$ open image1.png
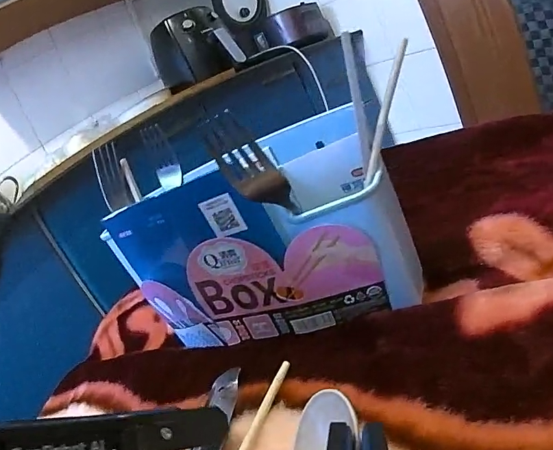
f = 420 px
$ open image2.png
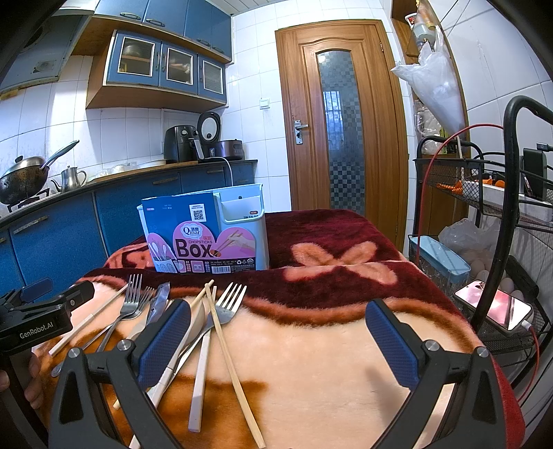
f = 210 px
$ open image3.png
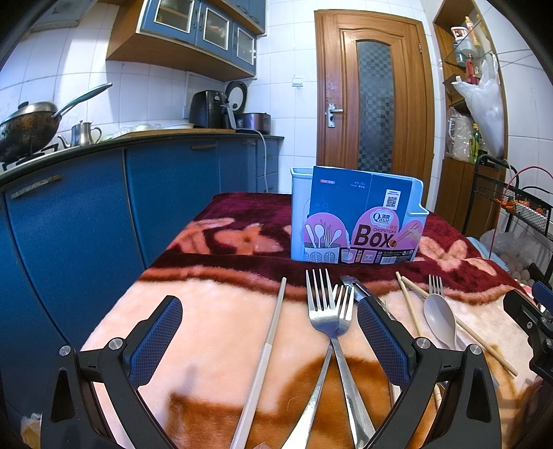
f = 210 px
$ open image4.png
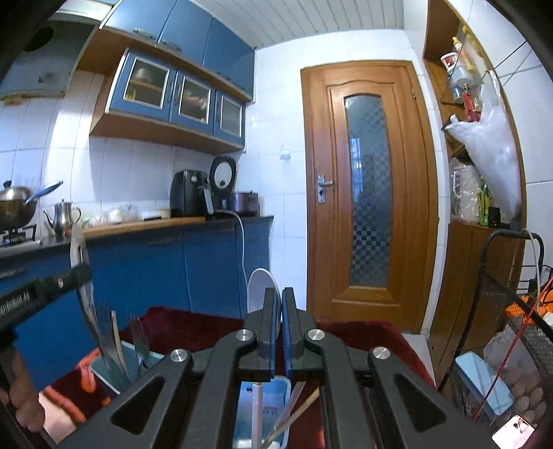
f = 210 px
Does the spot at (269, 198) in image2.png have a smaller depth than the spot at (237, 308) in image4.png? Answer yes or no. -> No.
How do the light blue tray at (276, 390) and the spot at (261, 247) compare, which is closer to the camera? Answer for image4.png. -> light blue tray at (276, 390)
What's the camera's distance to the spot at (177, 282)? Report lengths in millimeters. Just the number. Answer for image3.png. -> 217
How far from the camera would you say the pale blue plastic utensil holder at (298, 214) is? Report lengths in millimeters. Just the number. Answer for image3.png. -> 247
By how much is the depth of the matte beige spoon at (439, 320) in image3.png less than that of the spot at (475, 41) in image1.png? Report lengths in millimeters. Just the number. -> 1048
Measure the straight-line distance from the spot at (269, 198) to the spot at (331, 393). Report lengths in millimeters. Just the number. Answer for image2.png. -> 1620
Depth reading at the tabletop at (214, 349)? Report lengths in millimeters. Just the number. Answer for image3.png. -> 144
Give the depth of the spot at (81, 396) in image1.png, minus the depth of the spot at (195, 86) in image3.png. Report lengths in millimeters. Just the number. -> -838
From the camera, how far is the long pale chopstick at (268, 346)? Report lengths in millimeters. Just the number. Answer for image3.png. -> 146
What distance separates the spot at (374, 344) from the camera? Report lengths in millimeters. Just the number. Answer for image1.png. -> 208
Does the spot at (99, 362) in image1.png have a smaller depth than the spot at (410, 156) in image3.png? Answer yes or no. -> Yes.
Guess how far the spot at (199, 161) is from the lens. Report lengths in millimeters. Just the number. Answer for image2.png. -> 1072
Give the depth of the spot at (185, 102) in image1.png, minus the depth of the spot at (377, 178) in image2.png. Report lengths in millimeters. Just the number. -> -342
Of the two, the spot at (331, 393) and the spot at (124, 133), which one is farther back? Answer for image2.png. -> spot at (124, 133)
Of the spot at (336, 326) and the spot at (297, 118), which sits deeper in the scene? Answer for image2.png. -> spot at (297, 118)
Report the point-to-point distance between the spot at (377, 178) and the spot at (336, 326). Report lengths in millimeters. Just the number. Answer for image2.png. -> 1386
